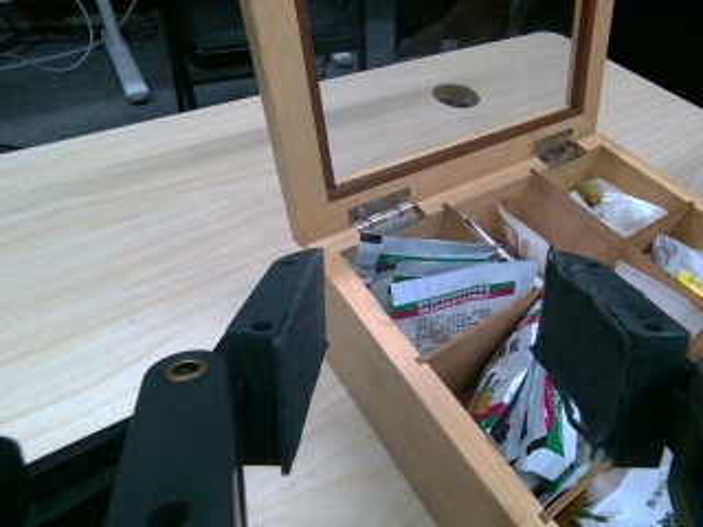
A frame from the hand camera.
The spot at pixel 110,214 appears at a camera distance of 34.8 centimeters.
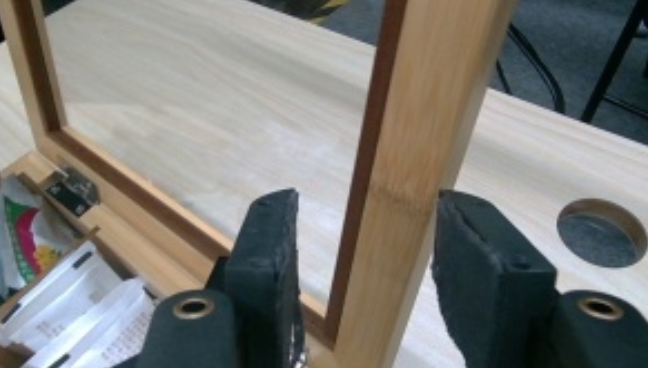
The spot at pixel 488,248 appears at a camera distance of 7.6 centimeters.
